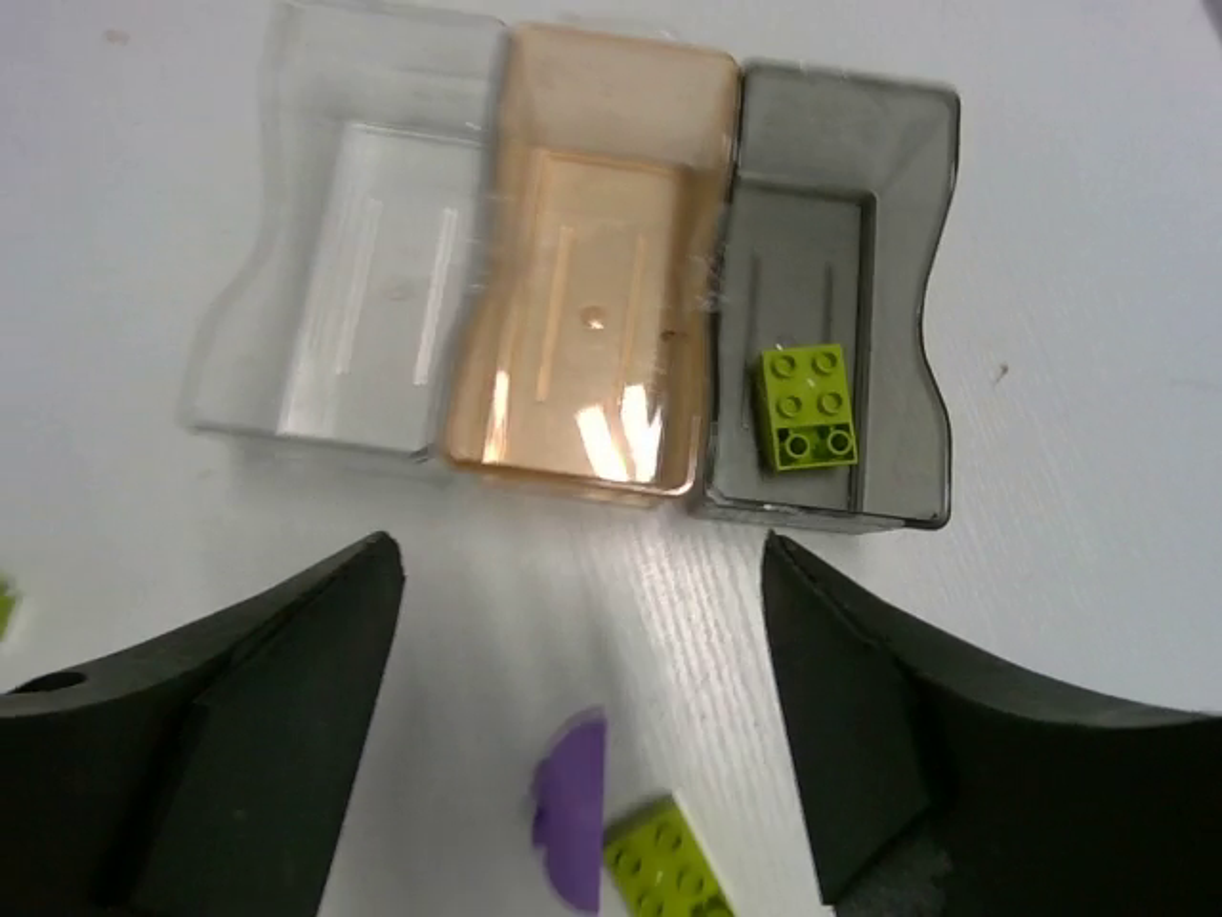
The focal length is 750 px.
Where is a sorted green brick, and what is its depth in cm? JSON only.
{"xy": [804, 419], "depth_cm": 28.7}
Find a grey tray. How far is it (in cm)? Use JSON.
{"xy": [846, 157], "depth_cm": 30.4}
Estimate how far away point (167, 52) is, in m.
0.323
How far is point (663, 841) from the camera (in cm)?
25.9
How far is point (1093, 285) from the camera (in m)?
0.329
